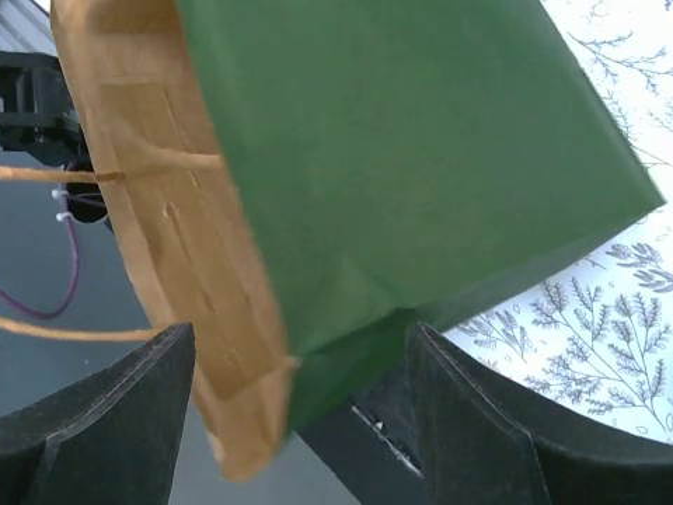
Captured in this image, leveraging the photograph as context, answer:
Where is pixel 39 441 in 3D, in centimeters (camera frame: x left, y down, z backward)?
(3.9, 2.5, -6.9)

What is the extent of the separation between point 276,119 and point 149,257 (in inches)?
3.15

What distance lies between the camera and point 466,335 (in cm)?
42.4

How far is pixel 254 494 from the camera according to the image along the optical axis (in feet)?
1.598

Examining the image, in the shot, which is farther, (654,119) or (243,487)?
(243,487)

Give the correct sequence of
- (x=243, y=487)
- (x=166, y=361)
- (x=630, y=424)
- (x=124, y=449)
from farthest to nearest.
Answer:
(x=243, y=487) → (x=630, y=424) → (x=166, y=361) → (x=124, y=449)

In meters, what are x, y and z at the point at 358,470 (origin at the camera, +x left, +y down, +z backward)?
(-0.018, 0.179, -0.450)

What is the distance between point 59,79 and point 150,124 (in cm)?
28.8

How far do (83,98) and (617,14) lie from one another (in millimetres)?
363

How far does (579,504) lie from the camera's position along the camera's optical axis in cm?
5.6

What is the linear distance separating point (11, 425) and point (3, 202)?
68.3 cm

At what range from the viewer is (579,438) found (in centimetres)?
7.4

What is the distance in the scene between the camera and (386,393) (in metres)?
0.446

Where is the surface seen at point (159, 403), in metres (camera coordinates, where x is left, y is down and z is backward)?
(0.037, 0.031, -0.112)

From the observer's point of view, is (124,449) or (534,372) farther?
(534,372)

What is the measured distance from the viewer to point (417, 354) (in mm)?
134

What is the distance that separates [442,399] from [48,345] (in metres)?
0.609

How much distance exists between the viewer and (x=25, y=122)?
0.436 metres

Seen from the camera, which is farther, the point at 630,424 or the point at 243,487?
the point at 243,487

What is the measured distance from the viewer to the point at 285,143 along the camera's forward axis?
0.626ft

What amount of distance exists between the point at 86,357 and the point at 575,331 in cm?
48.0

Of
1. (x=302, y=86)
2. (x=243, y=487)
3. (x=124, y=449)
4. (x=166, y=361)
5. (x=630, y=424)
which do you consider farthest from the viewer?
(x=243, y=487)

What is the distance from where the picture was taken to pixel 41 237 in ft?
2.026
